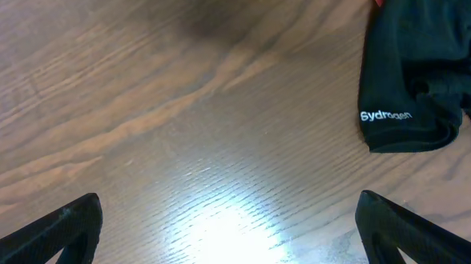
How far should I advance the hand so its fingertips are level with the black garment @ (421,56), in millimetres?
170 millimetres

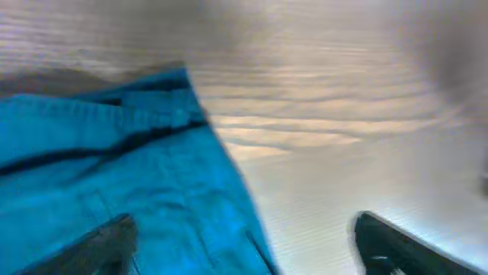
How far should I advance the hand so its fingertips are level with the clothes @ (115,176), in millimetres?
94 millimetres

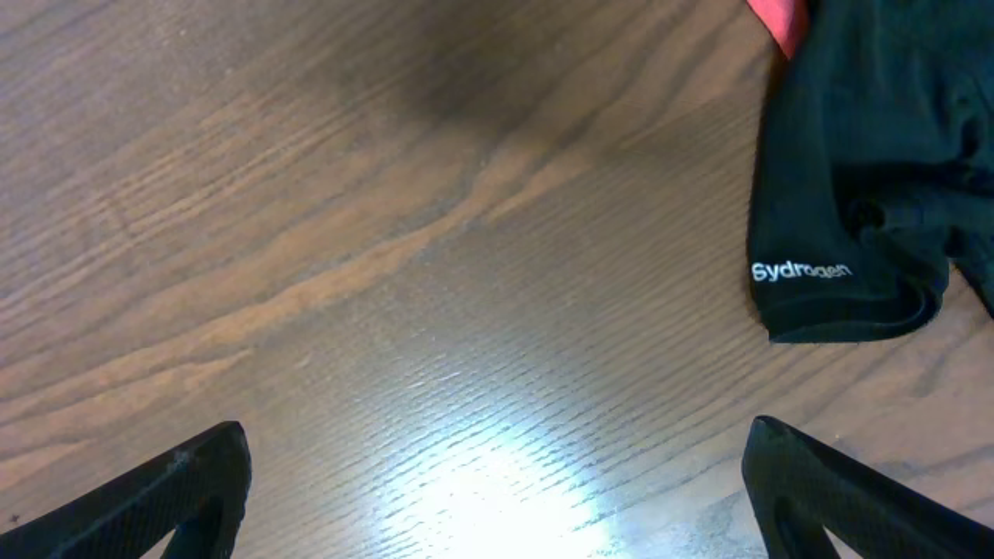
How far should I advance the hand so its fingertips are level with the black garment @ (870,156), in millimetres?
171 millimetres

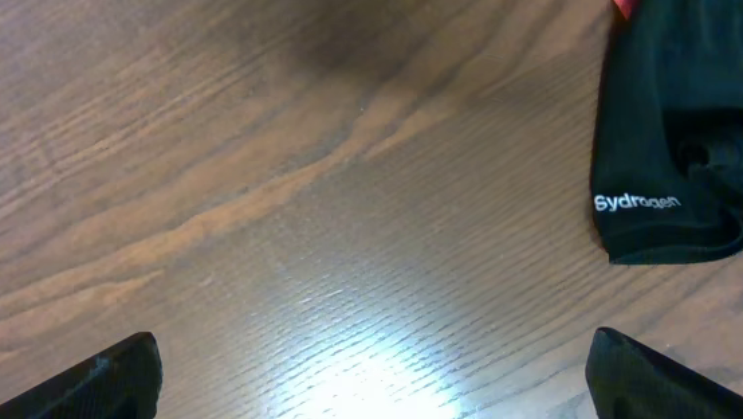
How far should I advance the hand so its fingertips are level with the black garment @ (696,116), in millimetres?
168 millimetres

